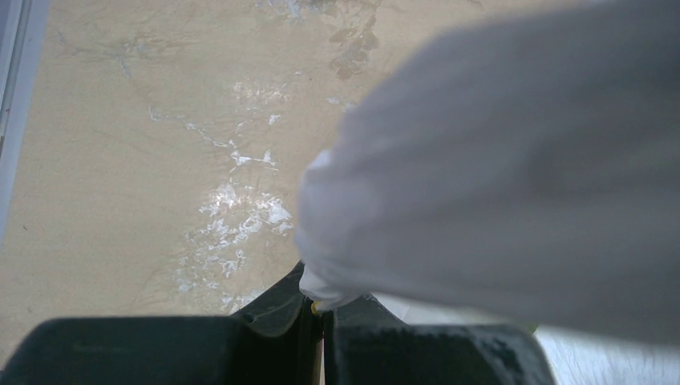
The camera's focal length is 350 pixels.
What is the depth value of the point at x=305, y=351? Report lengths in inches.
2.9 inches

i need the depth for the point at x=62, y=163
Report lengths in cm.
30.5 centimetres

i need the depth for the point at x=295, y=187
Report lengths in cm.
32.2 centimetres

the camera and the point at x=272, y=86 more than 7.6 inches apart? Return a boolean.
true

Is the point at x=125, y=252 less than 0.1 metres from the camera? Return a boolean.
false

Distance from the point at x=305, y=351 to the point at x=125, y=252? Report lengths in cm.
29.5 centimetres

